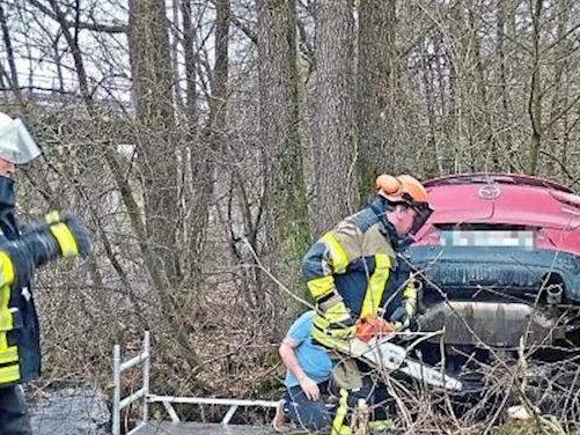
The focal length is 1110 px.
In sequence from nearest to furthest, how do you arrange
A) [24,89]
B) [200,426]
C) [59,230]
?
1. [59,230]
2. [200,426]
3. [24,89]

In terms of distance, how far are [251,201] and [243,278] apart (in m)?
1.17

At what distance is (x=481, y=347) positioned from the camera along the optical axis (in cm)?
583

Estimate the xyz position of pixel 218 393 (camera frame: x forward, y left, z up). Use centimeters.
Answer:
(931, 58, -145)

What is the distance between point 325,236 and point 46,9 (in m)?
7.28

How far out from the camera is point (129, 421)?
8738 millimetres

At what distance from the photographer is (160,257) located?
9.78 m

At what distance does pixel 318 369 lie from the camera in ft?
23.0

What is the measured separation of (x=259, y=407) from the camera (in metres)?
8.97

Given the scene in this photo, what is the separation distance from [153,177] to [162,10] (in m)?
2.91

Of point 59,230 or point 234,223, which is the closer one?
point 59,230

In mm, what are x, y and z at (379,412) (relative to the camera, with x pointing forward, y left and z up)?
(6340, -509, -1116)

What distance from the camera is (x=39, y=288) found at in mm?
9161

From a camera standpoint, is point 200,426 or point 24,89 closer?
point 200,426

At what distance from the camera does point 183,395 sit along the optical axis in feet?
30.3

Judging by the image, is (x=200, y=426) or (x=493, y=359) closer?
(x=493, y=359)

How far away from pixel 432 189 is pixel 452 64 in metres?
5.49

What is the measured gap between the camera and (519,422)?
513 cm

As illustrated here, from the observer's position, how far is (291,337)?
23.3 ft

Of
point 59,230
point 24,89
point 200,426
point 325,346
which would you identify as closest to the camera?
point 59,230

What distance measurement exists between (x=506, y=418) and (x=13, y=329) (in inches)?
90.6

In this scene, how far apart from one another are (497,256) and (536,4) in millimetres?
6344

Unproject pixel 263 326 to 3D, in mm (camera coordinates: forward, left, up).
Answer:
(9635, 219, -938)
